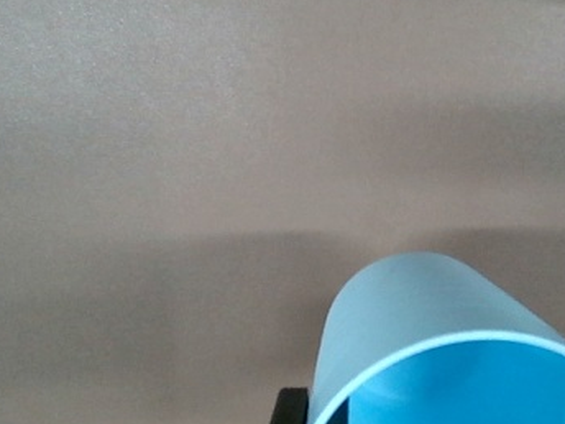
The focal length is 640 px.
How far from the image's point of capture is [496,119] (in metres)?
0.24

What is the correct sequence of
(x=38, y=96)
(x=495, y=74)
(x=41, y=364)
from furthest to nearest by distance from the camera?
(x=41, y=364), (x=38, y=96), (x=495, y=74)

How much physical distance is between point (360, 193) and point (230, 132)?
5.7 centimetres

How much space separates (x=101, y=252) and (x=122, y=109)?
6.0 centimetres

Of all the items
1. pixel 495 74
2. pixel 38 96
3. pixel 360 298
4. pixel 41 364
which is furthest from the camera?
pixel 41 364

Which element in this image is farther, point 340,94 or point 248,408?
point 248,408

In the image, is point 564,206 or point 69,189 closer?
point 564,206

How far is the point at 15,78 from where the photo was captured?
261 millimetres

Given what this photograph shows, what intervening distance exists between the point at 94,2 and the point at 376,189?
0.430 feet

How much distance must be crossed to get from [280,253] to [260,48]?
3.24 inches

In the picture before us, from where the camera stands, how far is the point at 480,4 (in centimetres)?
23.6

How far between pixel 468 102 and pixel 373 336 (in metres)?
0.14

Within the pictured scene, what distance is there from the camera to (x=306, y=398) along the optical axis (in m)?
0.15

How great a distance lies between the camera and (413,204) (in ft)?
0.83

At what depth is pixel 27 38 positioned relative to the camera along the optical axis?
258mm

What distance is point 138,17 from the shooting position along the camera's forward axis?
251mm

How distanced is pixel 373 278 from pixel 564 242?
0.10 m

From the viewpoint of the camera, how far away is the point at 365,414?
20.8 centimetres

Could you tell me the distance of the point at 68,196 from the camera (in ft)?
0.88

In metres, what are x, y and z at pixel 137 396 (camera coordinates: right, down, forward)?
(-0.062, 0.080, 0.282)

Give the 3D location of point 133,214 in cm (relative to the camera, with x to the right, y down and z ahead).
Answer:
(-6.0, 0.1, 26.7)

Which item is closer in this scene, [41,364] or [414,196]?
[414,196]

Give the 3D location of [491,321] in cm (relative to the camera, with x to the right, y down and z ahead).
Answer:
(4.2, 2.2, 12.5)
